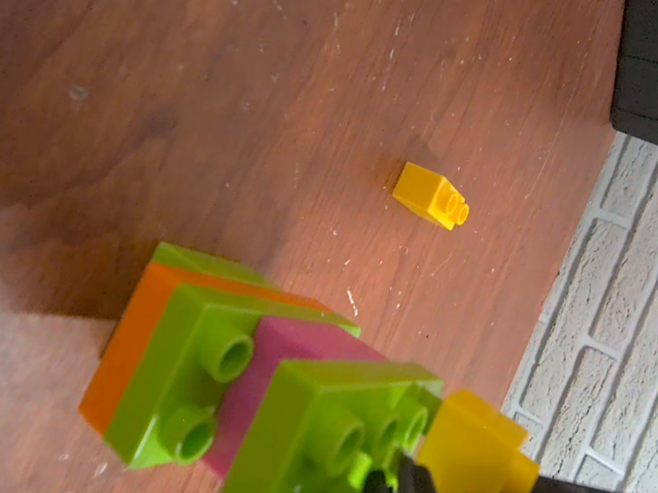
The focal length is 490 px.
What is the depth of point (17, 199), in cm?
9.3
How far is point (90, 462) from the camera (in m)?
0.127
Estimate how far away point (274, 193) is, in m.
0.149
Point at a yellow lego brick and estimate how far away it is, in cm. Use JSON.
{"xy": [427, 193], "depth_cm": 20.0}
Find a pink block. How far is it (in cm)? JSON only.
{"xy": [277, 335], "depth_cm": 9.9}
